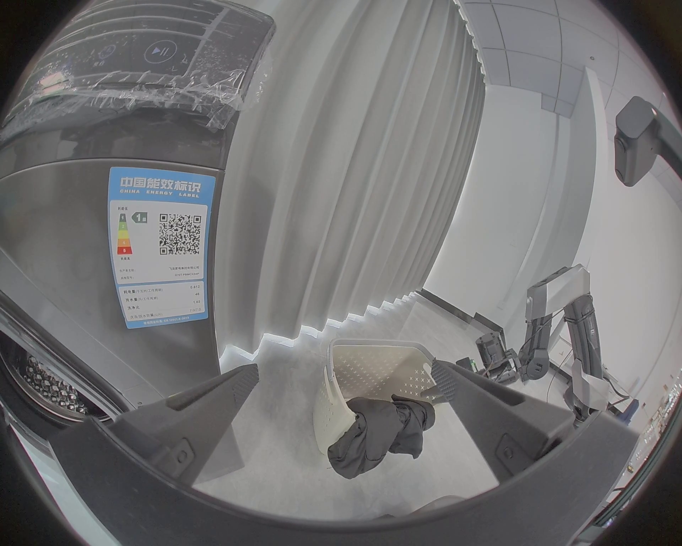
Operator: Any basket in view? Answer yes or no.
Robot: yes
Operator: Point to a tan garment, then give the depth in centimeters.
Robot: I can't tell, because I don't see any tan garment.
